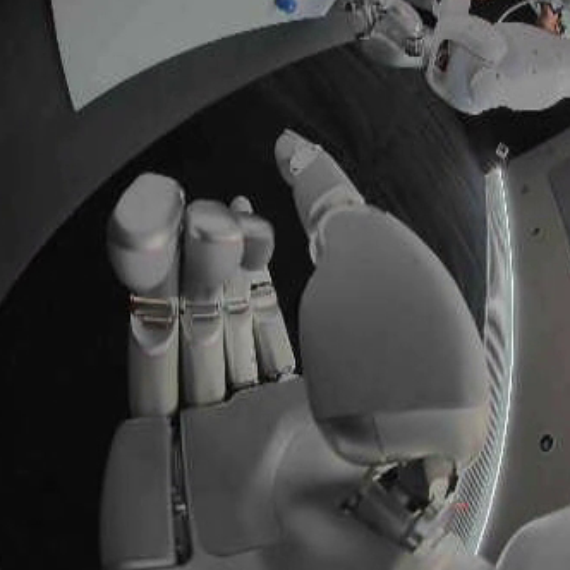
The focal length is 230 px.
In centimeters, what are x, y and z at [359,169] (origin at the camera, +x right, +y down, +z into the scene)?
(34.2, -42.0, 96.3)

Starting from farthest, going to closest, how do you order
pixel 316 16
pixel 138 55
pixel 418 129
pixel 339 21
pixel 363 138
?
pixel 418 129, pixel 363 138, pixel 339 21, pixel 316 16, pixel 138 55

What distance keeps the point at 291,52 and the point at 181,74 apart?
0.255 m

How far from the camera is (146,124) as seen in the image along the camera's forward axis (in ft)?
0.697

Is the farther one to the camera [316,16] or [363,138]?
[363,138]

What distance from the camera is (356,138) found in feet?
3.225

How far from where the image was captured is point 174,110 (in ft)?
0.773

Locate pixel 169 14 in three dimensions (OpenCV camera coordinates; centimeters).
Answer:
(-9.4, -16.1, 11.4)

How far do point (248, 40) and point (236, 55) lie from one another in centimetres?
2.3

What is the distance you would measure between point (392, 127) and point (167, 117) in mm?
1333

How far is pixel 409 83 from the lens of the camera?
54.56 inches

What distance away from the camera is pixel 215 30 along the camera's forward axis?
165 millimetres

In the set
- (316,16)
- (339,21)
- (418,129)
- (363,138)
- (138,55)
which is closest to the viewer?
(138,55)

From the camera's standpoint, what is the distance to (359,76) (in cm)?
108.9

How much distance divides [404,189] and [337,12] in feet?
3.139

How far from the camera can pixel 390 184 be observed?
3.440 ft

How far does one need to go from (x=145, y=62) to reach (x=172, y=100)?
0.287 ft

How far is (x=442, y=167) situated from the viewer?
138.9 centimetres

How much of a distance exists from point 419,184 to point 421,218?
0.195 meters

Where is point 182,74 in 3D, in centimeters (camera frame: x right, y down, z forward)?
(-11.8, -18.2, 19.8)

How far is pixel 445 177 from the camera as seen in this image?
4.553 ft

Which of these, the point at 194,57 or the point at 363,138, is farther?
the point at 363,138

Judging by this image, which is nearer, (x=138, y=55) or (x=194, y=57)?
(x=138, y=55)
